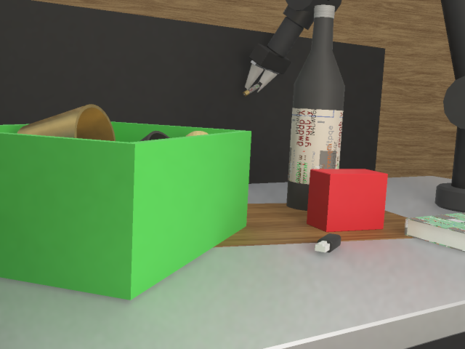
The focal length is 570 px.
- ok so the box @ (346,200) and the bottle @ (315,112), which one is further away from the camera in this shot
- The bottle is further.
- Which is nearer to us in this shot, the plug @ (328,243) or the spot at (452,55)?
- The plug @ (328,243) is closest.
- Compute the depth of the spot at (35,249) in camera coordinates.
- Roughly 18.1 inches from the viewpoint.
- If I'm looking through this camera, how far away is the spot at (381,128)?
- It's about 172.3 inches away.
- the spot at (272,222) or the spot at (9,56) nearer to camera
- The spot at (272,222) is in front.
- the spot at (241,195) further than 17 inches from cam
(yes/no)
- yes
